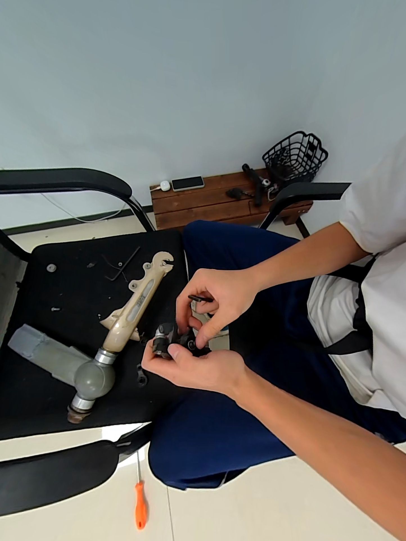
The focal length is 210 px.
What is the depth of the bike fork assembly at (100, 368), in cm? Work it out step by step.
Edge pixels: (34, 364), (171, 254)
Physical span ≈ 38.8 cm
Apparent span = sqrt((171 - 34)^2 + (364 - 254)^2) = 176 px
Distance = focal length * physical span / apparent span = 210 * 38.8 / 176 = 46.3 cm
